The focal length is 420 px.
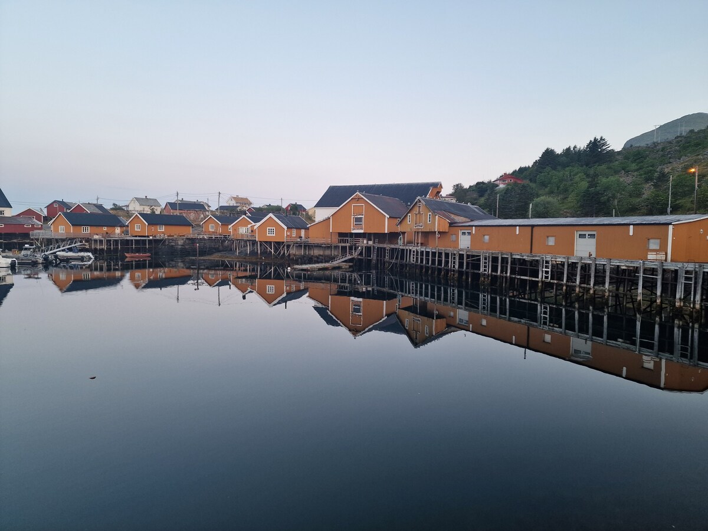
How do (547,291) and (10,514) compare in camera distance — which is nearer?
(10,514)

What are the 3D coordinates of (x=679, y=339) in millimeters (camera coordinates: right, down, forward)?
(11528, 2619, 14828)

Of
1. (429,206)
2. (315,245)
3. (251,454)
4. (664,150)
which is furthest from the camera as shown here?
(664,150)

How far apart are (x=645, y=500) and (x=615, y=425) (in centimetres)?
268

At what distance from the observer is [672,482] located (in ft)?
22.2

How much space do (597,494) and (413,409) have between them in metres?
3.91

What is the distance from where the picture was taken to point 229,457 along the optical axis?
24.3ft

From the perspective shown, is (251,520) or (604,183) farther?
(604,183)

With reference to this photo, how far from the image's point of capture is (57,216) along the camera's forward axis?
51438mm

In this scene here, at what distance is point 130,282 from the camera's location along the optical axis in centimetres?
3017

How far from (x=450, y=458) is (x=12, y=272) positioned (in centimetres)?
4146

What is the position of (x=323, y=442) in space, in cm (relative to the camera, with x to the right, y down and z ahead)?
(-58, 337, 798)

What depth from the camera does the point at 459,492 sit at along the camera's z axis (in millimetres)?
6480

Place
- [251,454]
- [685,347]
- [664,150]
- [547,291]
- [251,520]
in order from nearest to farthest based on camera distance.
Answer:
1. [251,520]
2. [251,454]
3. [685,347]
4. [547,291]
5. [664,150]

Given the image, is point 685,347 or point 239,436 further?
point 685,347

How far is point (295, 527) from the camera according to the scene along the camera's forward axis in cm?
574

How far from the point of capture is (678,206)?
3916 cm

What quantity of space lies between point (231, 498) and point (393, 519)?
2440mm

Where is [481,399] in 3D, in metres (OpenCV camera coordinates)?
(3.10, 3.26, 10.18)

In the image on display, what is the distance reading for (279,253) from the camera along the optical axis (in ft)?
154

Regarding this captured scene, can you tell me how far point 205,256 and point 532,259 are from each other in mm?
41732

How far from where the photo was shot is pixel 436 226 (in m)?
34.1

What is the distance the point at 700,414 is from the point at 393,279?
82.5ft
